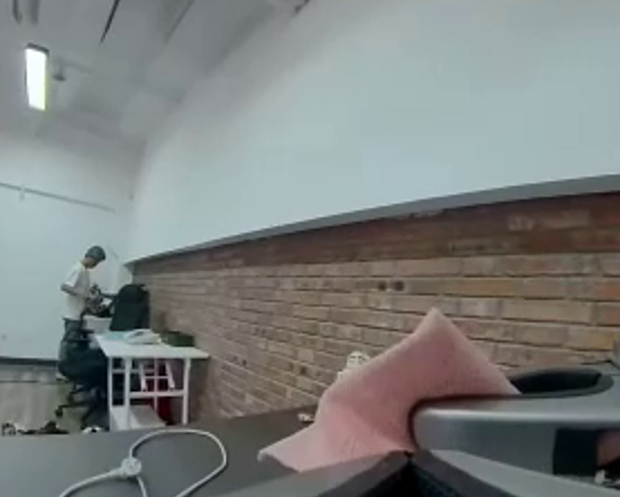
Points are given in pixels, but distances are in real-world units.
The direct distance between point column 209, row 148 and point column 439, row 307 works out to 214.2 cm.
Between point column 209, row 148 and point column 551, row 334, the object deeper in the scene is point column 209, row 148.
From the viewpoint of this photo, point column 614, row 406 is 7.2 cm away.
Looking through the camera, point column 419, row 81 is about 100.6 cm away.
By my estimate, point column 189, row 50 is 306.8 cm from the camera.
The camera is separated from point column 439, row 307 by 94.7 cm.
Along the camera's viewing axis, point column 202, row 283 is 249.8 cm out.
